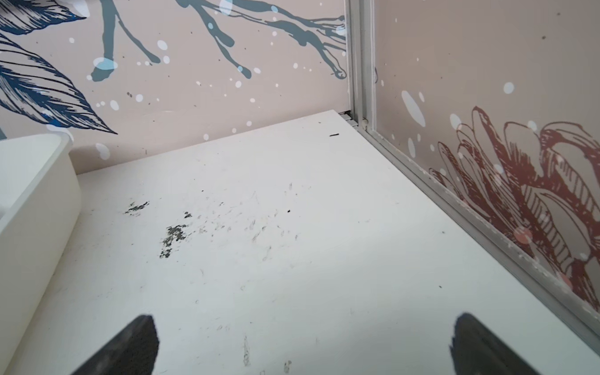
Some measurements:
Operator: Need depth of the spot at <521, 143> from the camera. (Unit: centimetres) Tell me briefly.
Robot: The distance from the camera to the spot at <521, 143> is 27.4cm.
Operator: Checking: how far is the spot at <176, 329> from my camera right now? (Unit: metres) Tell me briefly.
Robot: Measured from the camera, the spot at <176, 329> is 0.255m away.
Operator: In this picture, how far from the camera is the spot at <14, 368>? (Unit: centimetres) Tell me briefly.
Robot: From the viewpoint of this photo, the spot at <14, 368> is 24.4cm away.
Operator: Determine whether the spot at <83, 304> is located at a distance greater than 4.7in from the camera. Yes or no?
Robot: Yes
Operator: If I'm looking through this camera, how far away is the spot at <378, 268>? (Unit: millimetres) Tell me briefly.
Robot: From the viewpoint of this photo, the spot at <378, 268> is 273mm away.
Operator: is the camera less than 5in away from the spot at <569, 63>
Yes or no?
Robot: No
